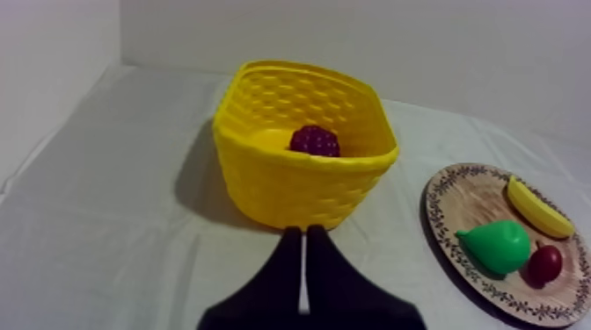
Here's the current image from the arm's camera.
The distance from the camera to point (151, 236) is 33.4 centimeters.
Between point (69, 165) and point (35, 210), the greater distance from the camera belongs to point (69, 165).
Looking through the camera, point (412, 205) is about 45.0 centimeters away.
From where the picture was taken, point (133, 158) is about 42.5 centimeters away.
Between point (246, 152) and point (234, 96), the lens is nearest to point (246, 152).
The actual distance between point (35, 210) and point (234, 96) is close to 28.8 centimeters.
